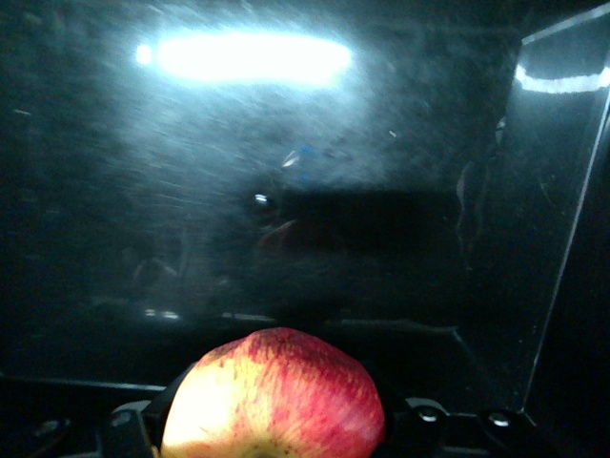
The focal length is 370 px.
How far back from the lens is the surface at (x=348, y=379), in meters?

0.115 meters

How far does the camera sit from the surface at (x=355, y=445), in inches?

4.0 inches

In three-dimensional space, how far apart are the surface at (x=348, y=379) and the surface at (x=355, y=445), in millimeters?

19 millimeters

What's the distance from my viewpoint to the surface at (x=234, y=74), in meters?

0.159 meters

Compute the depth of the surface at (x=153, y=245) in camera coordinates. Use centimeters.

18.0 centimeters

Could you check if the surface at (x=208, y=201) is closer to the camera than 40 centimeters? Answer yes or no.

Yes

